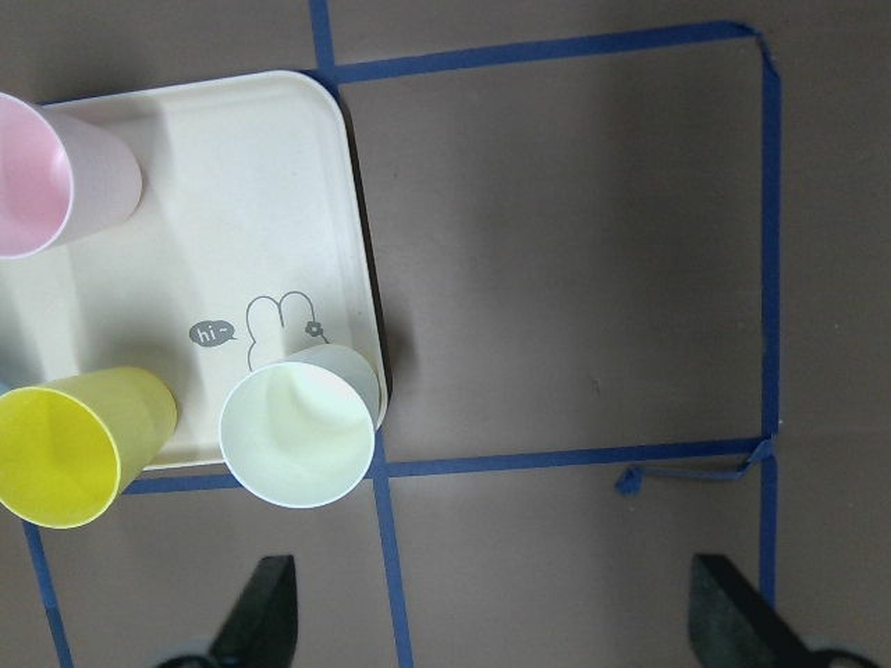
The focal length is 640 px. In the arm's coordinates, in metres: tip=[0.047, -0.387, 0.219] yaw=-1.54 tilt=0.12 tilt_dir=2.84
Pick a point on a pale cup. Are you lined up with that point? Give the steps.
Pale cup: at (301, 433)
Going straight down, the gripper lands at: (484, 349)
Offset right in the image: about -0.108 m
Offset up in the image: about -0.047 m
Image right, in the arm's axes = (cos(yaw), sin(yaw)) = (cos(-1.54), sin(-1.54)) = (0.031, -1.000)
Image up, in the arm's axes = (-sin(yaw), cos(yaw)) = (1.000, 0.031)
Move = offset right * image right + offset up * image up = -0.108 * (0.031, -1.000) + (-0.047) * (1.000, 0.031) = (-0.050, 0.107) m
New position = tip + move = (0.047, -0.387) + (-0.050, 0.107) = (-0.003, -0.280) m
Distance to move = sqrt((-0.050)^2 + 0.107^2) = 0.118 m
Lined up (within 0.02 m)? 0.118 >= 0.02, so no
